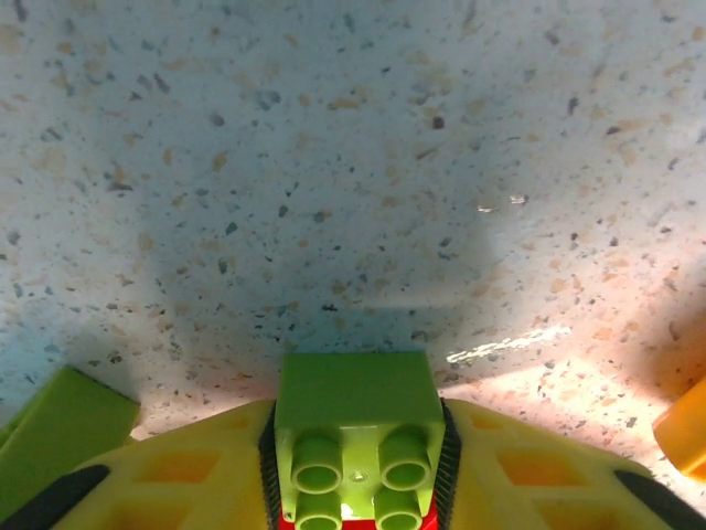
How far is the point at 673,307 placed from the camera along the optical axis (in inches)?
3.61

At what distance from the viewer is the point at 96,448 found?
0.085 metres

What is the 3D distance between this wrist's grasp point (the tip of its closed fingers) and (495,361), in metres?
0.034

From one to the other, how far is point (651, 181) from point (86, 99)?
9.6 cm

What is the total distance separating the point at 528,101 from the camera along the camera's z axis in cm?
6.9

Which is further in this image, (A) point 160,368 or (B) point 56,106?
(A) point 160,368

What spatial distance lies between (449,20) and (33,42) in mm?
60

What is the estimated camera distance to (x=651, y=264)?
0.086 m

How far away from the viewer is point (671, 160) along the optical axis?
0.245ft

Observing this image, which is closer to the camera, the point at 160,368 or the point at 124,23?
the point at 124,23

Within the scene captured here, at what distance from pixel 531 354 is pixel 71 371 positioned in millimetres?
100

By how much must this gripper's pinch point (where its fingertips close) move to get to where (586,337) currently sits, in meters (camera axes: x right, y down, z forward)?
(0.050, -0.018, 0.001)

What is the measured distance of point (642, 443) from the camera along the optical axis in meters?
0.115

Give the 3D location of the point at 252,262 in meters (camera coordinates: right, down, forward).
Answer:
(-0.019, 0.000, 0.081)

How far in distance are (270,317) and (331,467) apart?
0.031 metres

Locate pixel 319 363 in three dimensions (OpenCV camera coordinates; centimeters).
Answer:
(-0.7, 2.1, 9.0)

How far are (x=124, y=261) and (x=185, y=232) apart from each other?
0.014 m

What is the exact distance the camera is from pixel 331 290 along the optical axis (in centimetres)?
8.5

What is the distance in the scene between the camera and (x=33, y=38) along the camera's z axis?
6.1cm

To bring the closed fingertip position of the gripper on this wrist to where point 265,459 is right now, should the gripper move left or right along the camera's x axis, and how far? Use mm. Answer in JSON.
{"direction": "left", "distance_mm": 17}

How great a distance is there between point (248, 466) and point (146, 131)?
54mm

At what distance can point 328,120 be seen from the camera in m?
0.069

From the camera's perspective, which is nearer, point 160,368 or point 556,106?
point 556,106

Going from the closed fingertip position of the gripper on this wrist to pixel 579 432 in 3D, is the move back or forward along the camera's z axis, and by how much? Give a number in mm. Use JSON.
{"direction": "forward", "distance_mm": 18}

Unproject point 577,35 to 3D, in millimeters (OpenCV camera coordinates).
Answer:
(34, -34, 64)
